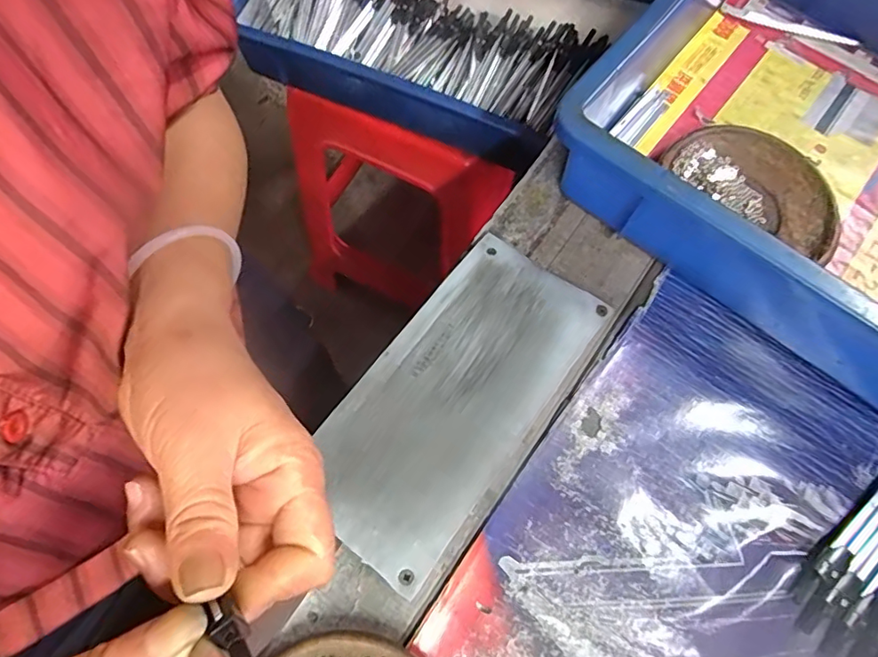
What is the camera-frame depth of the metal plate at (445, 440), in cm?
31.5
